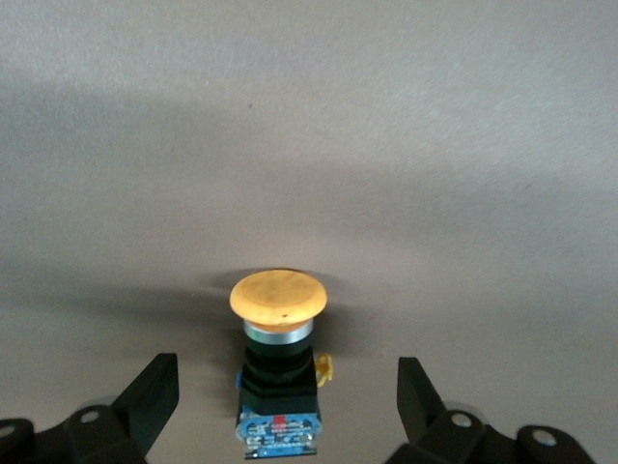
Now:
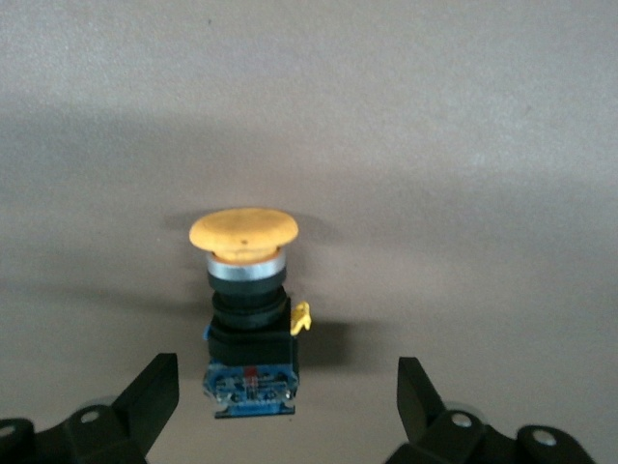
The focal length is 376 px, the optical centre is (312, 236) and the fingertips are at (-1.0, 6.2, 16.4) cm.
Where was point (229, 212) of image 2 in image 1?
[261, 275]
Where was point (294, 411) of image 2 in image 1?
[315, 451]
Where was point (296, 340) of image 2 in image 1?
[320, 389]
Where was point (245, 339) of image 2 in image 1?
[276, 393]
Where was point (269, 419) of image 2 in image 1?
[293, 457]
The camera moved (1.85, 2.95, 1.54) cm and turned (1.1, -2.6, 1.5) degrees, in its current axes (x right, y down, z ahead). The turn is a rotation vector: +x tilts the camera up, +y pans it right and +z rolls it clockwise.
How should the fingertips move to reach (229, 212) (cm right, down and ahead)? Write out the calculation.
Same point in image 1: (261, 275)
Lens distortion: small
Corrected for the turn = (261, 275) rotated by (-1.1, 2.6, -1.5) degrees = (279, 283)
Disparity in y = 283 - 212 = 71 px
Pixels from centre = 283 - 236 = 47 px
Depth = (focal length × move down - pixels from centre × move ahead) / disparity = (376 × 2.95 - 47 × 1.54) / 71 = (1109.2 - 72.38) / 71 = 1036.82 / 71 = 14.6 cm
Right of the camera = (x - centre x) × depth / focal length = (229 - 312) × 14.6 / 376 = -3.2 cm
Down from the camera = (y - centre y) × depth / focal length = (212 - 236) × 14.6 / 376 = -0.9 cm
Offset = (right, down, depth) - fingertips = (-3.2, -0.9, 14.6) - (-1.0, 6.2, 16.4) = (-2.2, -7.1, -1.8) cm
If I closed now, would that point be between the fingertips? no
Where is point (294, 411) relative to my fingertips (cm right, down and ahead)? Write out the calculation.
Same point in image 1: (315, 451)
Lens distortion: small
Corrected for the turn = (315, 451) rotated by (-1.1, 2.6, -1.5) degrees = (338, 461)
Disparity in y = 461 - 411 = 50 px
Pixels from centre = 461 - 236 = 225 px
Depth = (focal length × move down - pixels from centre × move ahead) / disparity = (376 × 2.95 - 225 × 1.54) / 50 = (1109.2 - 346.5) / 50 = 762.7 / 50 = 15.3 cm
Right of the camera = (x - centre x) × depth / focal length = (294 - 312) × 15.3 / 376 = -0.7 cm
Down from the camera = (y - centre y) × depth / focal length = (411 - 236) × 15.3 / 376 = 7.1 cm
Offset = (right, down, depth) - fingertips = (-0.7, 7.1, 15.3) - (-1.0, 6.2, 16.4) = (0.3, 0.9, -1.1) cm
If I closed now, would that point be between the fingertips? yes
